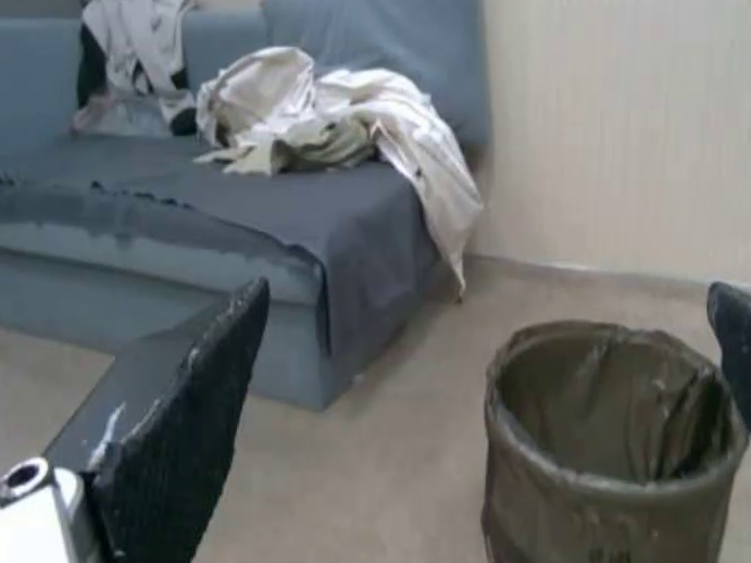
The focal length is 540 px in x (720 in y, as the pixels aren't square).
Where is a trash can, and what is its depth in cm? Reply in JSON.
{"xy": [618, 435], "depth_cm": 66.0}
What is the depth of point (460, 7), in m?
1.365
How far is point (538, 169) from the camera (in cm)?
150.5
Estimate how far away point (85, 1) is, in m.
1.883
